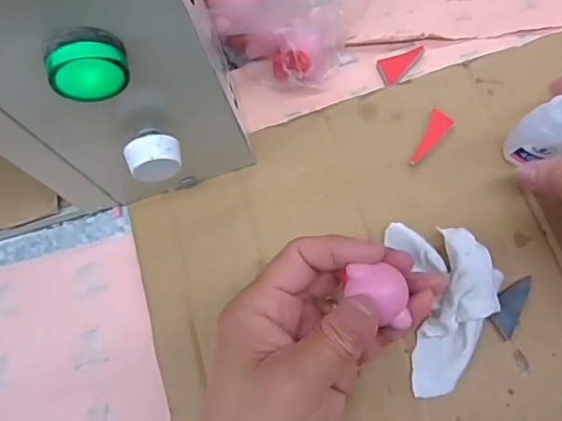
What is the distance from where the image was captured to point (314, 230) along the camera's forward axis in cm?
32.5

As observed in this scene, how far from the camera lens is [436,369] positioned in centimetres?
28.5

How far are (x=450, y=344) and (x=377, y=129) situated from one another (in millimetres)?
140

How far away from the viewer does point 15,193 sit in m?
0.342

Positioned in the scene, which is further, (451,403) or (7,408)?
(7,408)

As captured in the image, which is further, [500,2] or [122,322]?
[500,2]

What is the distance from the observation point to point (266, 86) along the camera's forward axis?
364 mm

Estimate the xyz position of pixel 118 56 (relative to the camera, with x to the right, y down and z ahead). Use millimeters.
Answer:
(-59, -58, 207)

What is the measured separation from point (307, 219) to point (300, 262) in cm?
7.6

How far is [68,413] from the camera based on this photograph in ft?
1.032

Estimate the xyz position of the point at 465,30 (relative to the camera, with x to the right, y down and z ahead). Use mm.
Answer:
(130, -127, 356)

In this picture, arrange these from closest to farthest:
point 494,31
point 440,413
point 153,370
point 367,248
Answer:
point 367,248
point 440,413
point 153,370
point 494,31

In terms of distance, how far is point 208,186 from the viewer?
0.341m

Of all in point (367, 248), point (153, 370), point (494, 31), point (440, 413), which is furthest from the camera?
point (494, 31)

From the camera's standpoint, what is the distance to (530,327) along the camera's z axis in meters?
0.287

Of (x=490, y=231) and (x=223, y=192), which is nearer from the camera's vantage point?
(x=490, y=231)

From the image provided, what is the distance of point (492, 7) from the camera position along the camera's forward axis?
359mm

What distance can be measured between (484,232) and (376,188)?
71 millimetres

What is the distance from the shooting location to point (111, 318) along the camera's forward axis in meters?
0.328

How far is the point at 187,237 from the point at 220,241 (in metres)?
0.020

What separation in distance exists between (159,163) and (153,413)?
0.138 metres

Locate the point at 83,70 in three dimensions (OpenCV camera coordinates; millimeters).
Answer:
(-71, -52, 206)

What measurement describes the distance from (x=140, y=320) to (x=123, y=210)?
0.232 feet
